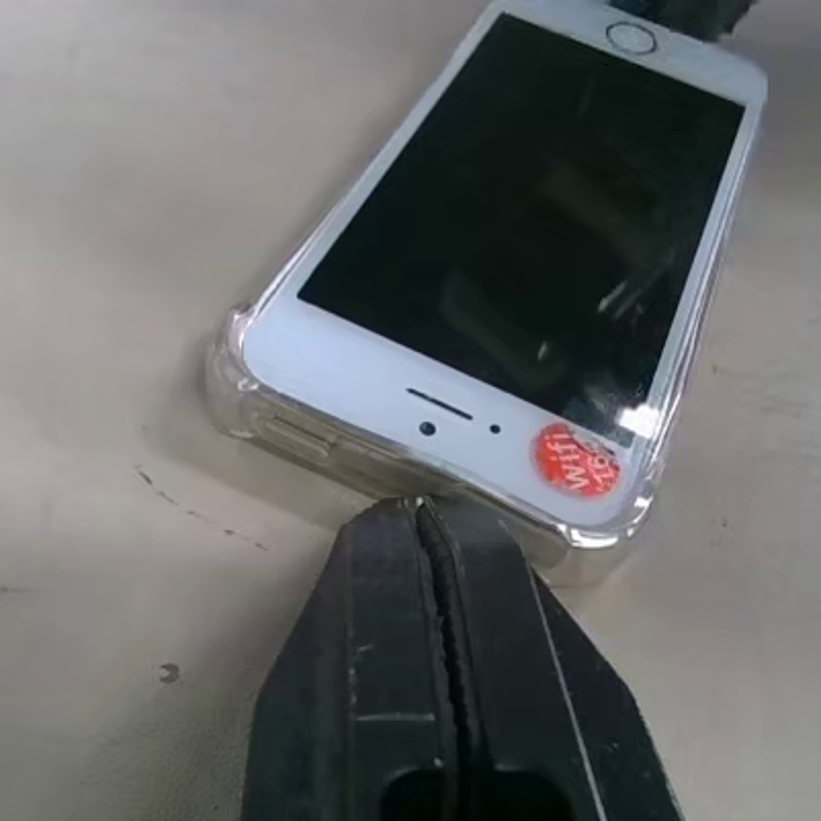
length the sticker located at <576, 465> please
(in m)
-> 0.012m
